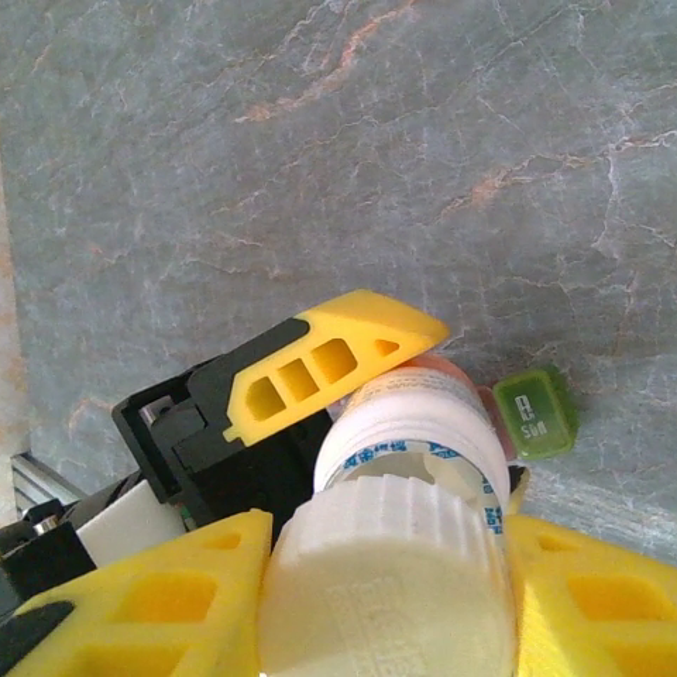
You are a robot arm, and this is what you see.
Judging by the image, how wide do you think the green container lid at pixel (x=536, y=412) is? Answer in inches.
Around 1.3 in, I'd say.

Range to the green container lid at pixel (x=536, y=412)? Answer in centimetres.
25.6 cm.

